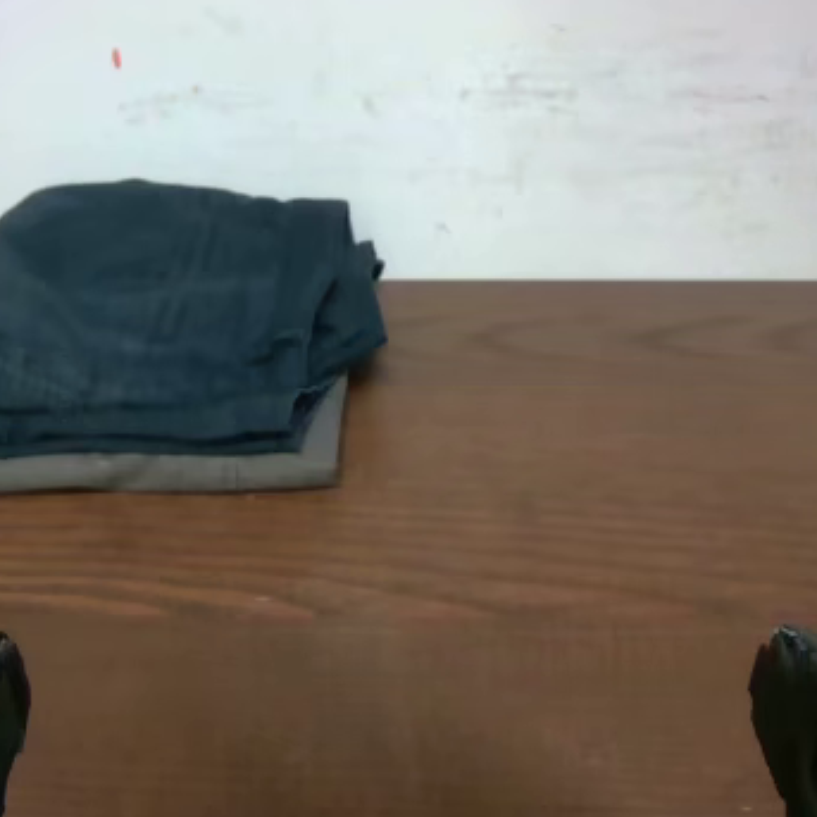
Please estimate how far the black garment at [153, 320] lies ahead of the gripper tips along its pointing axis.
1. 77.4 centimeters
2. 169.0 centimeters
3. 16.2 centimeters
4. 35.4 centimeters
4
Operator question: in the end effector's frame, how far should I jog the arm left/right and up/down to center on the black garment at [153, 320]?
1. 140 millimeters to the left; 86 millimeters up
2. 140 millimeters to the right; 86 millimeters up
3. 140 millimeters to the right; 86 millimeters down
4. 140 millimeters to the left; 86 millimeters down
4
